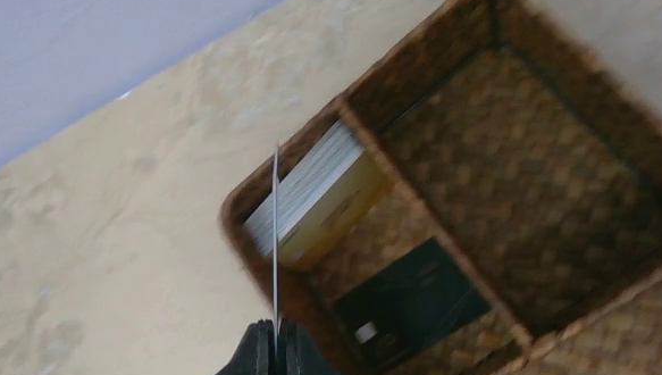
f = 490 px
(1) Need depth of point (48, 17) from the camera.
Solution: 33.5 centimetres
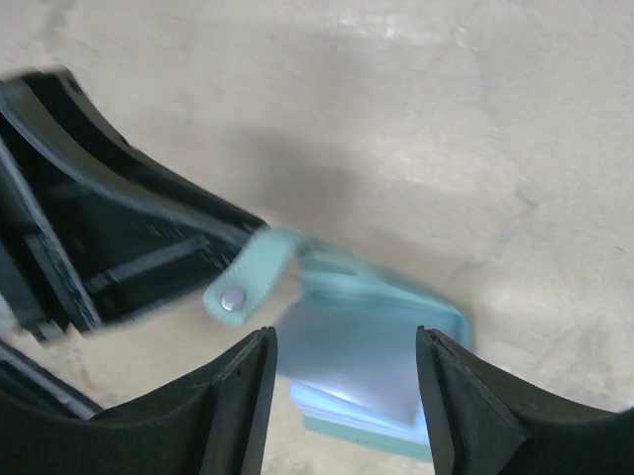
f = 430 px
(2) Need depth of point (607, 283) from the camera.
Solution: 18.3 centimetres
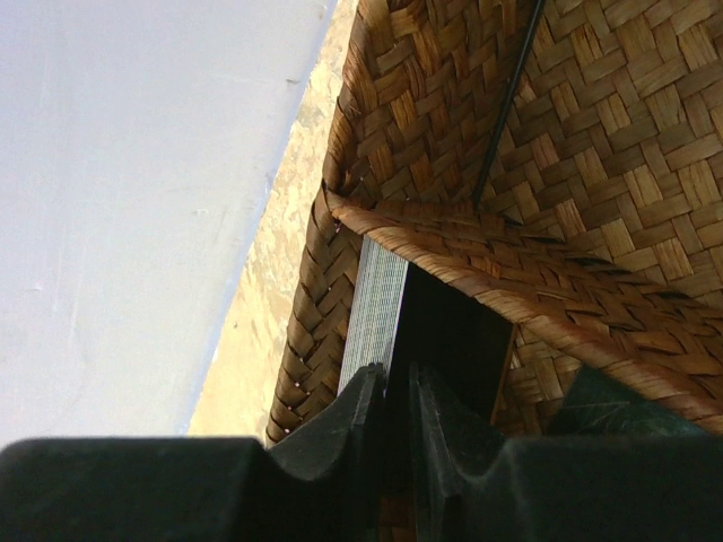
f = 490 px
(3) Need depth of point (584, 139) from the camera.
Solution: 15.2 centimetres
